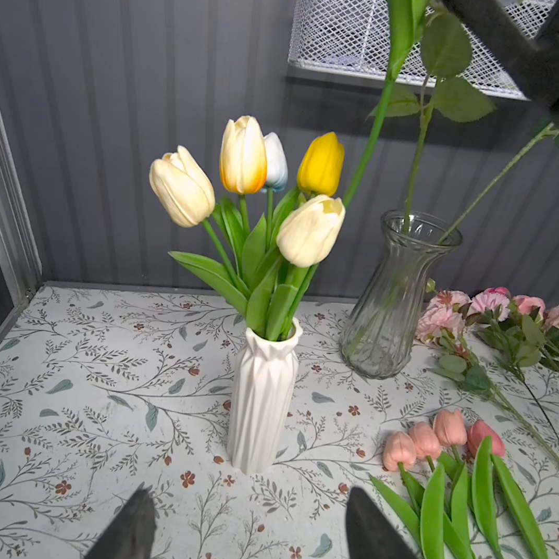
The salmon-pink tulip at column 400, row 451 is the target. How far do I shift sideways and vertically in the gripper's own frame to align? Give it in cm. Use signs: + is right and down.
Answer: (+17.8, +23.4)
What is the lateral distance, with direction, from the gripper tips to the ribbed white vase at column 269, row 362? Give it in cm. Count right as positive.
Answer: +2.0
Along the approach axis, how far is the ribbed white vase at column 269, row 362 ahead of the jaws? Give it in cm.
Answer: 19.0
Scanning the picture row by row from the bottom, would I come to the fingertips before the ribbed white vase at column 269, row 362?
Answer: yes
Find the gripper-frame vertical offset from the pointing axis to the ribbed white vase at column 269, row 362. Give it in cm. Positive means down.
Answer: +9.1
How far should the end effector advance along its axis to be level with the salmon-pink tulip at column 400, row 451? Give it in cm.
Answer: 22.7
